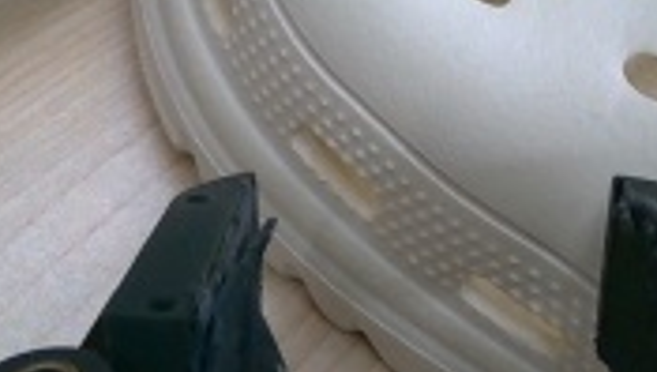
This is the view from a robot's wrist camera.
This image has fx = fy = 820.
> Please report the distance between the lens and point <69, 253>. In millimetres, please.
151 mm
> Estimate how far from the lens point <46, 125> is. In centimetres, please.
15.9 cm
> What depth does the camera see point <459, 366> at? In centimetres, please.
13.8 cm
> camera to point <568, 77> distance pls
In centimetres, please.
11.3 cm
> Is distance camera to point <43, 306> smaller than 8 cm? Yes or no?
no
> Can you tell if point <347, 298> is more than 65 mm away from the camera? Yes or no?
yes
